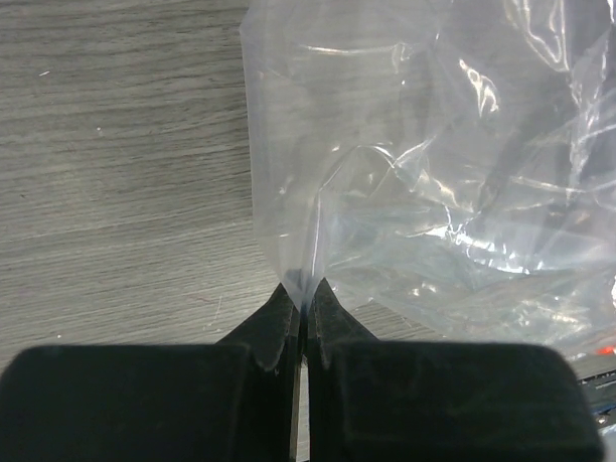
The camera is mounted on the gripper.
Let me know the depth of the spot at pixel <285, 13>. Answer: I'd estimate 13.5 cm.
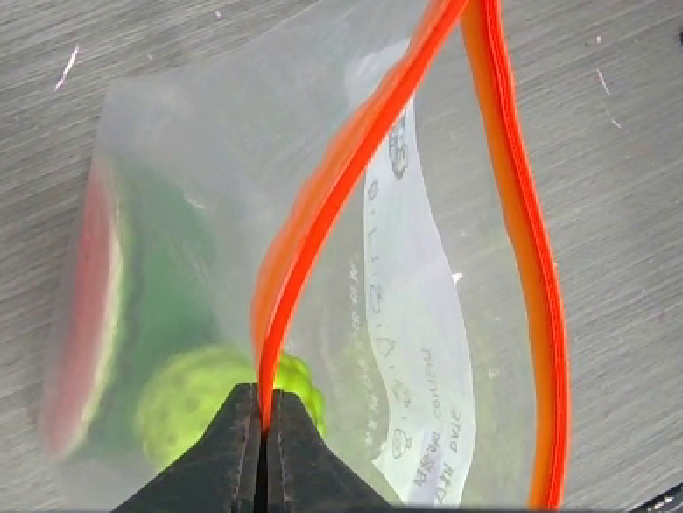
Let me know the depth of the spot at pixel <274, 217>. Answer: I'd estimate 37.3 cm.
